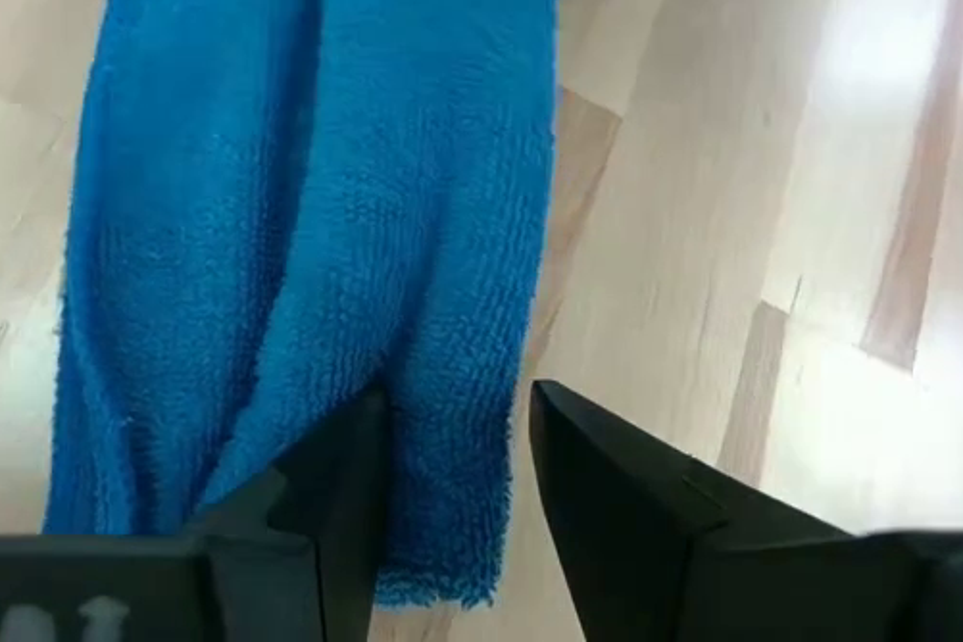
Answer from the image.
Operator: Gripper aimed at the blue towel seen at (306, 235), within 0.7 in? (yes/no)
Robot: No.
